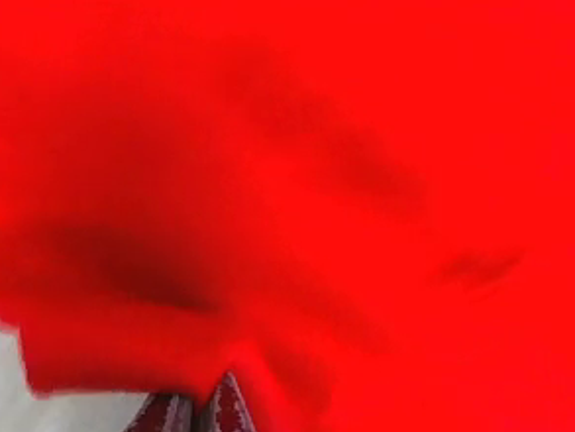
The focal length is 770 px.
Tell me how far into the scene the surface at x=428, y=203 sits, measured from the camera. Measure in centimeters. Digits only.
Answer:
22.2
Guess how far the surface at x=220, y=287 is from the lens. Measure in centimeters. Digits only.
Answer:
20.7
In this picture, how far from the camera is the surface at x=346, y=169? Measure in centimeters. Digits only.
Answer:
21.1
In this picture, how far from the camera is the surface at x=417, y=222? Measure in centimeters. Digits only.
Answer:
22.2
